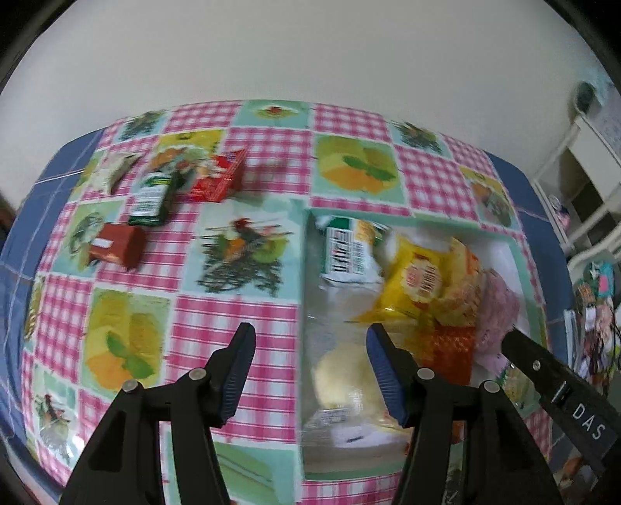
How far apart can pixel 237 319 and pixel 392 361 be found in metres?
0.149

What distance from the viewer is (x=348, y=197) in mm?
267

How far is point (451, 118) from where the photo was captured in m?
0.338

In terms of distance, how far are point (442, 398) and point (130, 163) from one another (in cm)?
42.1

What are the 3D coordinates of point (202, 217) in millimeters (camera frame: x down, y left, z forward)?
(-54, 118, 241)

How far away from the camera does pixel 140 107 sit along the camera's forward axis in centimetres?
30.4

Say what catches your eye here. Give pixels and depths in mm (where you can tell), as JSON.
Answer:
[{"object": "green packet", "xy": [151, 198], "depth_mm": 217}, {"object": "small brown-red box", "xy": [116, 248], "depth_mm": 189}, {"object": "teal-rimmed box", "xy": [304, 272]}, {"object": "pale packet", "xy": [113, 175]}, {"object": "checked tablecloth", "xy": [232, 310], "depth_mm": 203}, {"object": "clear-wrapped round bun", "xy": [342, 373]}]

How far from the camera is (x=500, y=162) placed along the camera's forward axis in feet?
1.243

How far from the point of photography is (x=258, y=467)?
143mm

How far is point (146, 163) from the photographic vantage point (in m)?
0.267

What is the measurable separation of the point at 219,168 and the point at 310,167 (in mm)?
114

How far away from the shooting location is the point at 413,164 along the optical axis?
11.94 inches

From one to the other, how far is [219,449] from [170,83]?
53.2cm

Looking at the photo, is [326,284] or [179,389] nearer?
[179,389]

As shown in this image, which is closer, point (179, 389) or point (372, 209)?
point (179, 389)

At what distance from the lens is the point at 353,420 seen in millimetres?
127

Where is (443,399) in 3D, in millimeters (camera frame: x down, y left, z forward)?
(44, -44, 61)

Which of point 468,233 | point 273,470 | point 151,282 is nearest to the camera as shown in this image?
point 273,470
